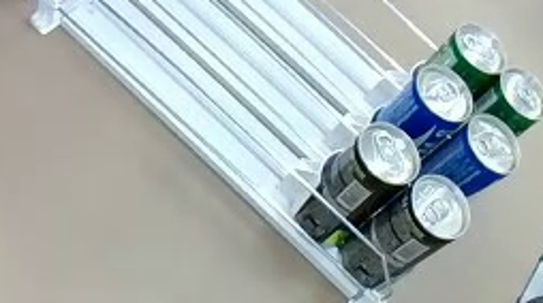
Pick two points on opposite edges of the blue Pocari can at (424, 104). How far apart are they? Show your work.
Actual size ≈ 4.9 cm
Opposite edges: (405, 87), (454, 129)
Size in pixels = √((454 − 405)² + (129 − 87)²) = 65 px
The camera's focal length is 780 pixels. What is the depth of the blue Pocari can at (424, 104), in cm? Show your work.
Distance = focal length × actual size / size in pixels = 780 × 4.9 / 65 = 58.8 cm
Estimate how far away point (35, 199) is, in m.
0.582
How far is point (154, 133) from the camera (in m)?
0.640
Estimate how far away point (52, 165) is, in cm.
59.9
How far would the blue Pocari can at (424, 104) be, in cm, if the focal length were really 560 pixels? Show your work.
Distance = focal length × actual size / size in pixels = 560 × 4.9 / 65 = 42.2 cm
